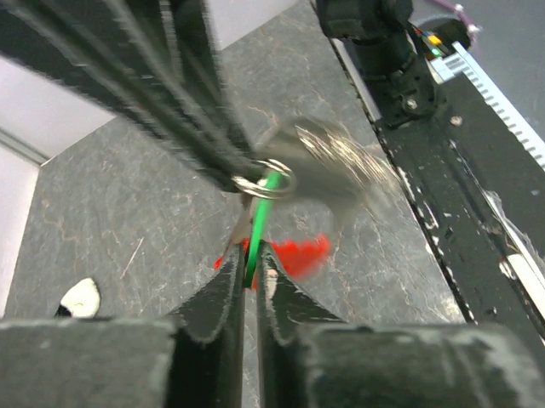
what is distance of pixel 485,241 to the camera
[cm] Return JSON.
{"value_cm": 34.3}
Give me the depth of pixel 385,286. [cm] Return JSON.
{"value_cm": 36.5}
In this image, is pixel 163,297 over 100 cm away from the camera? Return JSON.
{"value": false}
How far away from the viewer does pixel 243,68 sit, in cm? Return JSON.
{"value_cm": 64.3}
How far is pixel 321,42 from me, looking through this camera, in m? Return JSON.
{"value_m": 0.581}
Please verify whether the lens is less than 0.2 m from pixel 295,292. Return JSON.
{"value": true}
